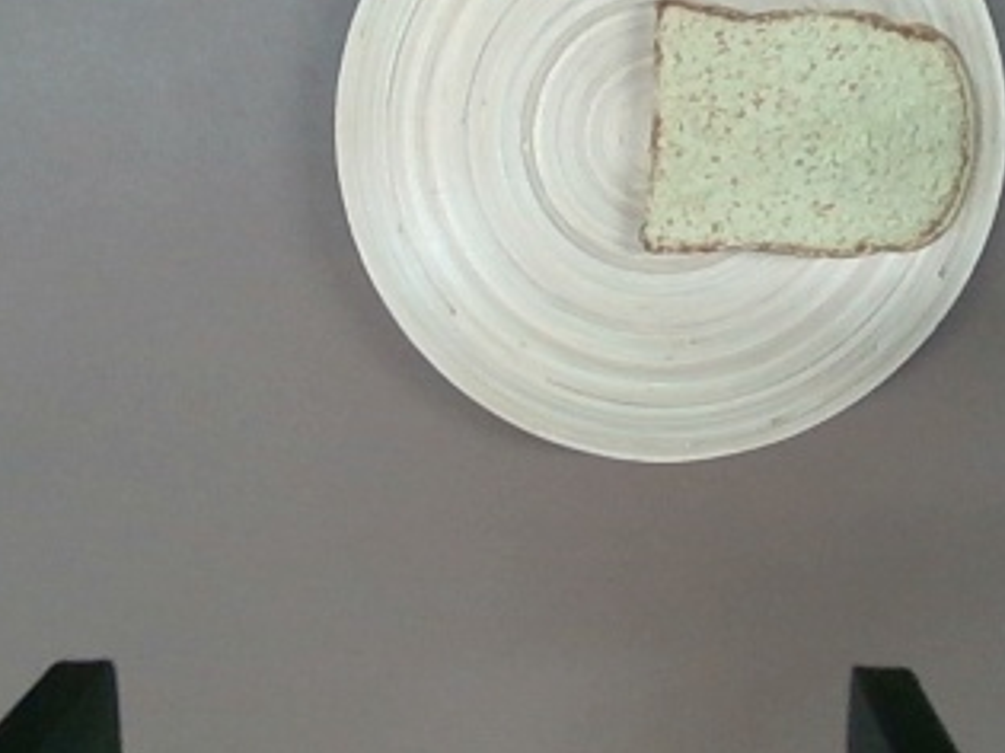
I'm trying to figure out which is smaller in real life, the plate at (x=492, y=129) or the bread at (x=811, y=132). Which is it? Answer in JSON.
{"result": "bread"}
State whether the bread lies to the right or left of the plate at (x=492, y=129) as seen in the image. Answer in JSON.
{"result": "right"}
